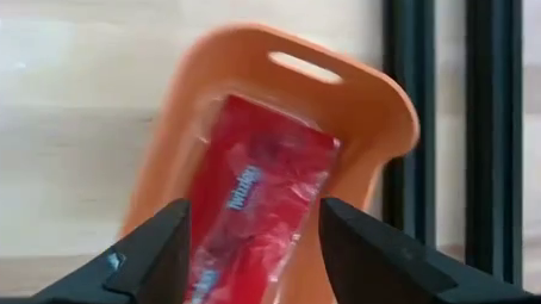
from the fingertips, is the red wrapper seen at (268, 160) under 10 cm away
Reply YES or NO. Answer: YES
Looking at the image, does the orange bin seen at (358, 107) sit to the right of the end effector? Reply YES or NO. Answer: YES
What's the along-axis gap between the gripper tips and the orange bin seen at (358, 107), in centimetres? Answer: 8.1 cm
